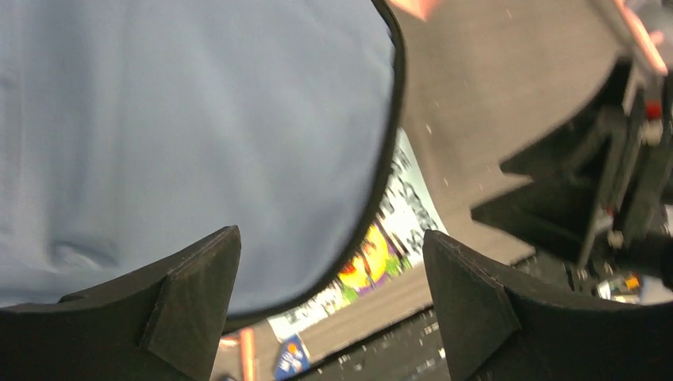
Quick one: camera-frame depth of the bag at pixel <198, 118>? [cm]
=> 24.6cm
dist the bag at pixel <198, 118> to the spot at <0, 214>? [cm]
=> 12.4cm
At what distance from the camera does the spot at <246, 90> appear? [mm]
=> 246mm
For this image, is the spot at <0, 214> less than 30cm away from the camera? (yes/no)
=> Yes
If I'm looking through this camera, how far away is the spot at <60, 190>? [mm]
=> 209mm
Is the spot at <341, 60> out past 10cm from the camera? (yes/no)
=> Yes
